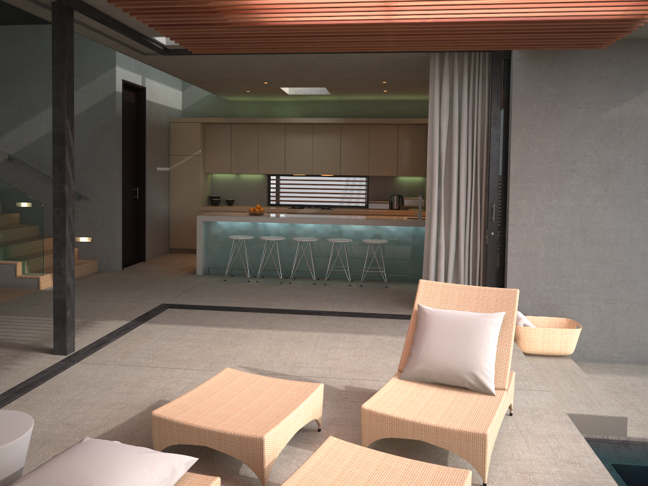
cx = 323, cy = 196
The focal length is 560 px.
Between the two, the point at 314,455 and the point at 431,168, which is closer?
the point at 314,455

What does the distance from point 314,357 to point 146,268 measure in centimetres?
496

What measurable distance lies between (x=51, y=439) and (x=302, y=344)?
92.8 inches

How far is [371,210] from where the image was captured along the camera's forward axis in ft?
33.5

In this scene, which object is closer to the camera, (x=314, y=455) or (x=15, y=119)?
(x=314, y=455)

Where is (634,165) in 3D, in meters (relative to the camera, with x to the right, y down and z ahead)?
(3.10, -0.31, 5.59)

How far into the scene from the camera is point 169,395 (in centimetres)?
397

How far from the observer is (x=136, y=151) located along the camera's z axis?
9512 mm

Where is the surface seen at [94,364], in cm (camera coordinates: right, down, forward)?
(-188, 138, 459)

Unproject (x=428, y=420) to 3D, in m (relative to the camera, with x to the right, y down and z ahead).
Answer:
(0.56, 1.20, 2.99)

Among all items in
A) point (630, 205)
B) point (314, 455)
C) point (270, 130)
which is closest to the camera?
point (314, 455)

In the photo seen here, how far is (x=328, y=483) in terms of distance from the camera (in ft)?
7.82

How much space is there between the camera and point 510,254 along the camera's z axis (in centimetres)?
578

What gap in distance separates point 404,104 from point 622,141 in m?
5.34

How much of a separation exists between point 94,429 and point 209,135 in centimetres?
775

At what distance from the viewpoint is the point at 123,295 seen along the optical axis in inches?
277

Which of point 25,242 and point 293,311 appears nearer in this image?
point 293,311

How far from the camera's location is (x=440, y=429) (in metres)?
2.93

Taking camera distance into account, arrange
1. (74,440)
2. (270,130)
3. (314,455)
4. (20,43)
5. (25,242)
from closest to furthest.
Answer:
(314,455)
(74,440)
(25,242)
(20,43)
(270,130)

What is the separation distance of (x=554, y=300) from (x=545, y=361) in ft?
2.36

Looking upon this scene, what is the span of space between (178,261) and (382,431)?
7242mm

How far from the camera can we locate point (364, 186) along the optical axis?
10900mm

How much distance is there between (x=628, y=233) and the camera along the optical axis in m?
5.63
